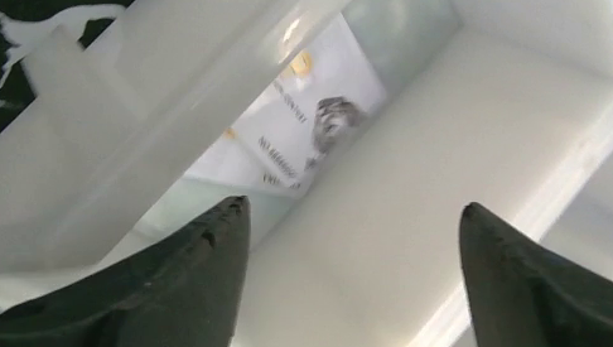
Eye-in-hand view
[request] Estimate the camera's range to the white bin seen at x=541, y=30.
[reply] 17.6 cm
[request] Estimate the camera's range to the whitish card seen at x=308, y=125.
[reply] 20.6 cm
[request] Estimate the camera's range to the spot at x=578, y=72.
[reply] 17.8 cm
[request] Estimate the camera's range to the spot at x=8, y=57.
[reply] 15.0 cm
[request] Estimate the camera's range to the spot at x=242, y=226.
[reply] 15.3 cm
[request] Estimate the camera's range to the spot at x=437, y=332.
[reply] 17.0 cm
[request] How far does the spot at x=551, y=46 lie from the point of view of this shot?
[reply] 17.9 cm
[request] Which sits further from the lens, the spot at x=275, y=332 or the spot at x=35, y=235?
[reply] the spot at x=275, y=332
